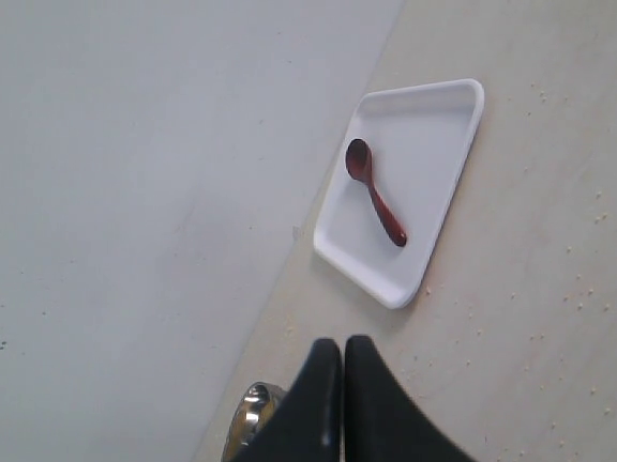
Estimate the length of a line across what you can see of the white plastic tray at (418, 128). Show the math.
Real size ≈ 20.0 cm
Opposite edges: (357, 284), (427, 85)
Apparent size = sqrt((427 - 357)^2 + (284 - 85)^2) = 211 px
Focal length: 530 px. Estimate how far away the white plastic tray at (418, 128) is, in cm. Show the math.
Distance = focal length * real size / apparent size = 530 * 20.0 / 211 = 50.2 cm
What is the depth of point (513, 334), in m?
0.319
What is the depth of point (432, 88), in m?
0.490
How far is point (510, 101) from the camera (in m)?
0.392
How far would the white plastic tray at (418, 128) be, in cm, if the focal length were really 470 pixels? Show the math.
Distance = focal length * real size / apparent size = 470 * 20.0 / 211 = 44.5 cm
